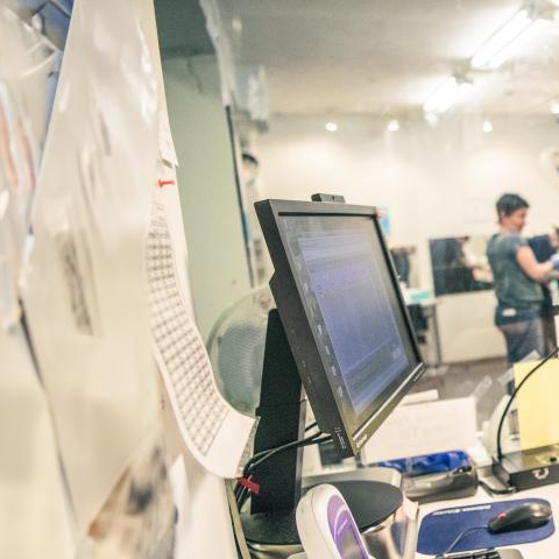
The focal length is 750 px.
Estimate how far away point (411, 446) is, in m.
1.29
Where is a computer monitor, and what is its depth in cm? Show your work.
Position in the image: (341, 315)
Edges: (308, 204), (368, 438)
Size in the image = sqrt((368 - 308)^2 + (438 - 204)^2) = 242 px
True size: about 27.7 cm
Depth = focal length * true size / size in the image = 750 * 27.7 / 242 = 85.8 cm
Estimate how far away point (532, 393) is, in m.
1.35
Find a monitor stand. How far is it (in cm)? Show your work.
Position in the image: (288, 464)
Edges: (270, 311), (297, 543)
Size in the image = sqrt((297 - 270)^2 + (543 - 311)^2) = 234 px
True size: about 29.2 cm
Depth = focal length * true size / size in the image = 750 * 29.2 / 234 = 93.6 cm
